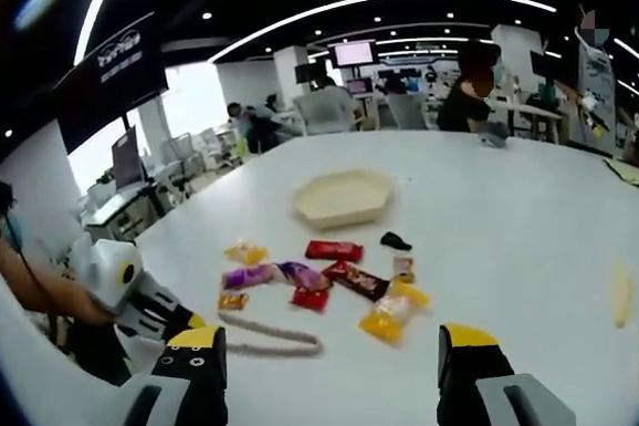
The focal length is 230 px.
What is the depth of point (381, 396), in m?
0.16
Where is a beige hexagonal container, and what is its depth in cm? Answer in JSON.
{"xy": [346, 197], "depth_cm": 48.8}
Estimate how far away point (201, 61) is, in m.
3.84
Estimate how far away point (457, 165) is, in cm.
56.4
